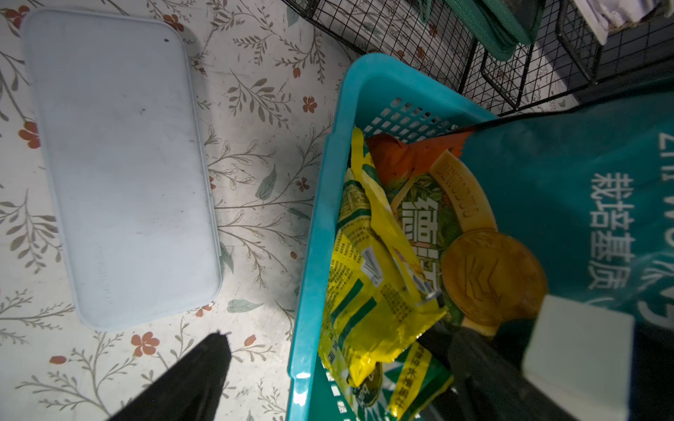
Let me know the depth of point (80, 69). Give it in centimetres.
It's about 15.5 cm away.
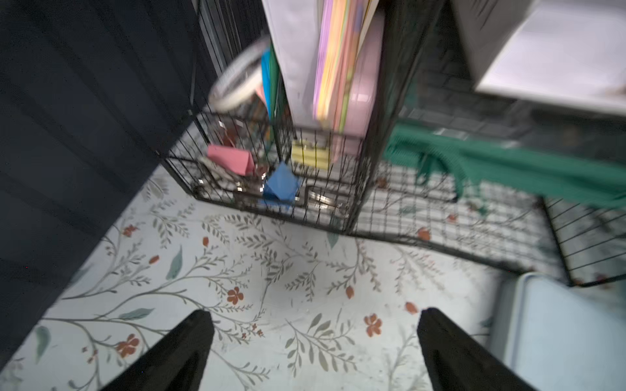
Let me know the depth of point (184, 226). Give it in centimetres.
It's about 24.4 cm away.
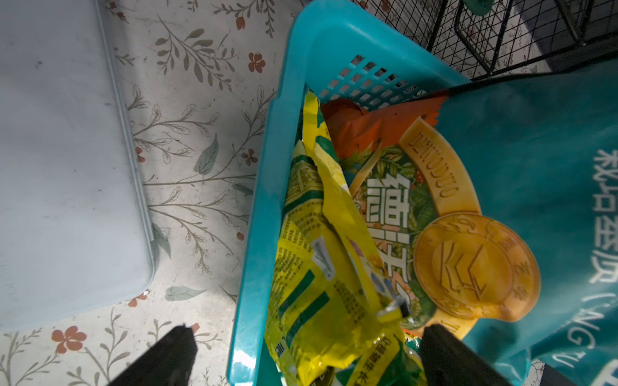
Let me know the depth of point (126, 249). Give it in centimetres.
It's about 15.8 cm away.
